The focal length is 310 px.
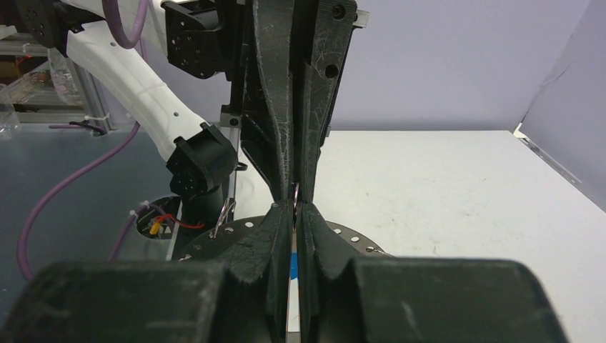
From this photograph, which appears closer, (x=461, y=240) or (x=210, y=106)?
(x=461, y=240)

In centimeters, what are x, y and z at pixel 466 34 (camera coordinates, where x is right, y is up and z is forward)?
(35.6, 29.3, 66.0)

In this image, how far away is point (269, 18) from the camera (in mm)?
161

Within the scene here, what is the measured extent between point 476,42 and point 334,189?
0.461 m

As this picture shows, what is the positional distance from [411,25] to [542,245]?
0.476 meters

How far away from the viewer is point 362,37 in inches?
25.25

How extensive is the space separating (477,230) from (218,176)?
43.7 cm

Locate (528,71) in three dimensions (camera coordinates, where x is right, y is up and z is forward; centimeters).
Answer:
(54.4, 23.7, 73.2)

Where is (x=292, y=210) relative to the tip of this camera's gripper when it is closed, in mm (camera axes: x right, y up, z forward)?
(-1, 0, -2)

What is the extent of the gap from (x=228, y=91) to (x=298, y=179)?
577 mm

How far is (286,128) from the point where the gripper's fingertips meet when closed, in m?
0.041

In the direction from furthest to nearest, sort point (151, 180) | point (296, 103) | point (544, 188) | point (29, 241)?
point (544, 188) → point (151, 180) → point (29, 241) → point (296, 103)

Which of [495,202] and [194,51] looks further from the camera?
[495,202]

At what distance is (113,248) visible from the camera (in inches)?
17.47

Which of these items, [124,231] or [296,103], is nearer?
[296,103]

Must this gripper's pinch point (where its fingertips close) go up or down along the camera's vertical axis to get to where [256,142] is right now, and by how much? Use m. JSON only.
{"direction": "up", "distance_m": 0.036}

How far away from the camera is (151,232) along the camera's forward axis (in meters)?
0.459

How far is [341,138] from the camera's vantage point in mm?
728

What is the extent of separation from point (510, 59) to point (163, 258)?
82.4 centimetres

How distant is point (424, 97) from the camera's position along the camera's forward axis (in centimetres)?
75.0

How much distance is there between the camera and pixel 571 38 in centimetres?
68.3

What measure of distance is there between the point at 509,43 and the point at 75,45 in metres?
0.815

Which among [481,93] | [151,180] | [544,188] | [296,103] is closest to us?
[296,103]

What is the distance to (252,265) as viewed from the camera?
2.97 inches

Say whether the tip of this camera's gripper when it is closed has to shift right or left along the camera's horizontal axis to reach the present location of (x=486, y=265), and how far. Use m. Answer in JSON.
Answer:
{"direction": "right", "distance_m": 0.024}

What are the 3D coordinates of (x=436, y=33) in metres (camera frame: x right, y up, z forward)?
(0.287, 0.290, 0.652)

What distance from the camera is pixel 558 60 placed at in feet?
2.352
